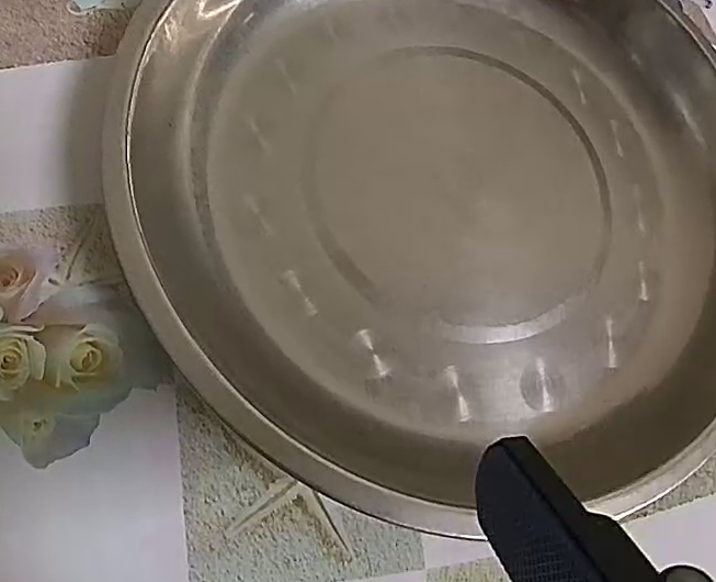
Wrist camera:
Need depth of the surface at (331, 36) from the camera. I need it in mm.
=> ~235 mm
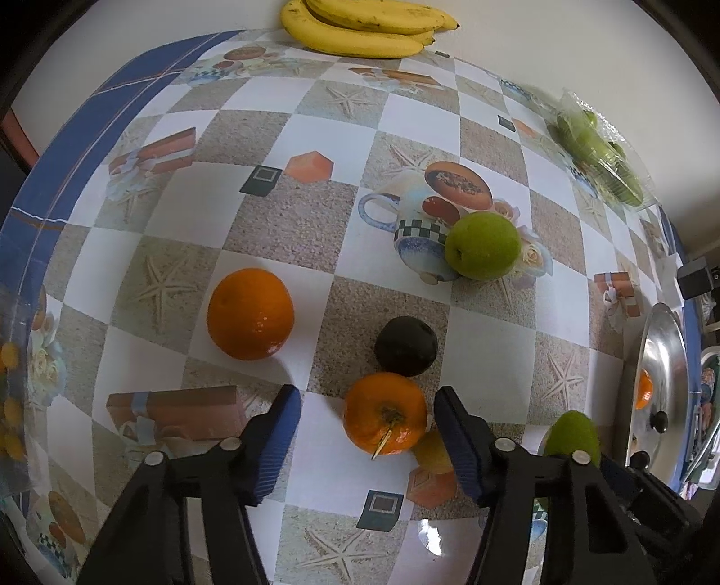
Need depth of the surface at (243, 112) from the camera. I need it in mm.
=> ~158 mm
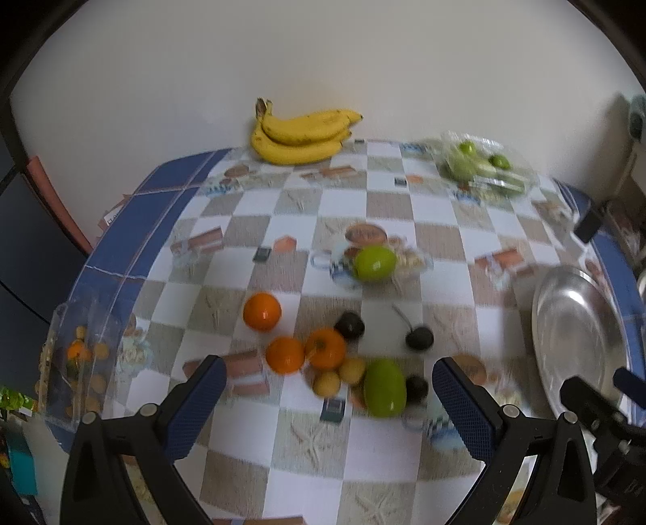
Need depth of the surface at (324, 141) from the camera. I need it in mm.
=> ~393 mm
